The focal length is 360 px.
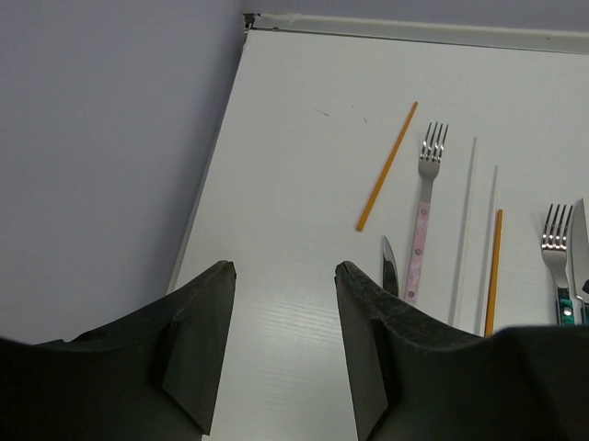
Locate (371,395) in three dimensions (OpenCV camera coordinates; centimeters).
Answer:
(1.6, 3.8, 8.0)

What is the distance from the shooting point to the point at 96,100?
0.28 m

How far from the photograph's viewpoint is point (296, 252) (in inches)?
15.74

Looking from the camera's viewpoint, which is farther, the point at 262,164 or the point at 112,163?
the point at 262,164

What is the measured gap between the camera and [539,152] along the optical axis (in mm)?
417

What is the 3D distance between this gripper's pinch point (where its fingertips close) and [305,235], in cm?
25.6

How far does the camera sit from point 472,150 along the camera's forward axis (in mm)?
425

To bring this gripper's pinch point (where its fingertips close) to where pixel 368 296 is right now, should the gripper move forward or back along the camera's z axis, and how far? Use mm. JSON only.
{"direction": "back", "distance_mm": 48}

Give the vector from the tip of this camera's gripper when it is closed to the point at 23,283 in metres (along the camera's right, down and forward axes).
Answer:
(-0.181, 0.023, 0.094)

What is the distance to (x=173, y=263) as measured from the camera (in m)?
0.42

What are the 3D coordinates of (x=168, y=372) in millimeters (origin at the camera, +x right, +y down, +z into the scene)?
(-27, 31, 76)

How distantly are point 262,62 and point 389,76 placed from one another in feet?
0.57

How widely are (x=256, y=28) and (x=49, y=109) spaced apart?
1.270 ft

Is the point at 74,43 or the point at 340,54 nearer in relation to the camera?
the point at 74,43

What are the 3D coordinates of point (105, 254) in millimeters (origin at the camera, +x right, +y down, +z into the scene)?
(-173, 26, 323)

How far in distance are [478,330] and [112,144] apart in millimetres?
385

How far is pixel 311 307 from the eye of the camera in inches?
14.87

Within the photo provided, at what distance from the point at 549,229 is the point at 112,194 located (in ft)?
1.45

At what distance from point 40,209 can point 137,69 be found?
0.16 m

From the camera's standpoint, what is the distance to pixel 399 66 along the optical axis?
47.5 centimetres

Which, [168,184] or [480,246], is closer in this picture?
[480,246]

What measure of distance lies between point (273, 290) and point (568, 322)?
29.2 cm

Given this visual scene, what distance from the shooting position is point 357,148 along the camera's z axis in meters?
0.44

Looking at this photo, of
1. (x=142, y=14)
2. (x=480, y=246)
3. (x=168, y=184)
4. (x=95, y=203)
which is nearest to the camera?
(x=95, y=203)

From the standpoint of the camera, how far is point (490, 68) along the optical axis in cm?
46.3

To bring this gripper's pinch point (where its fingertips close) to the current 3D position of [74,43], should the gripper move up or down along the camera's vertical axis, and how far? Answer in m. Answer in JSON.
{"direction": "up", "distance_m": 0.147}

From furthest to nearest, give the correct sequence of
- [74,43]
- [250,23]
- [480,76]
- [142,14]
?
[250,23] → [480,76] → [142,14] → [74,43]
